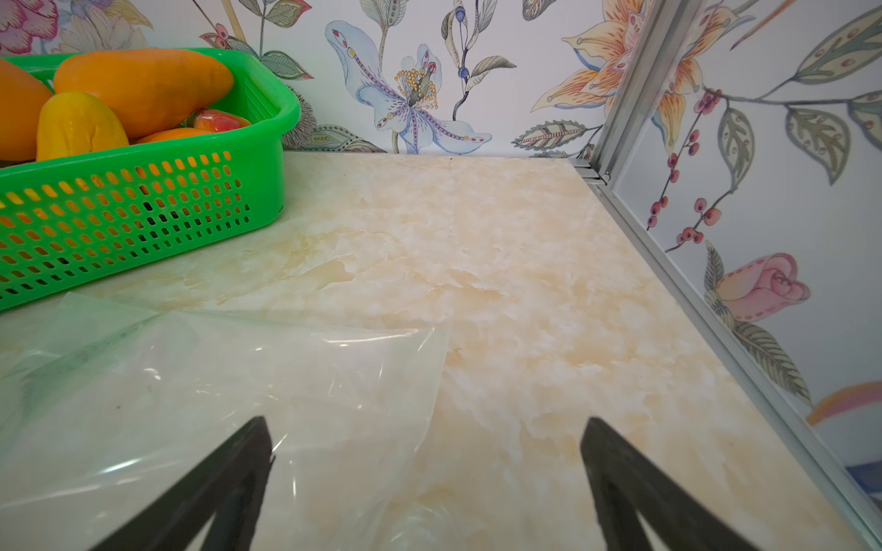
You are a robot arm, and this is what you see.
Suppose the arm on whichever side of the frame is closer handles the green basket at column 102, row 213. Is that the left-side arm?
Options: yes | no
yes

Which of the image's two halves, left or right, should you print if you want the yellow mango at column 78, row 127 out of the print?
Options: right | left
right

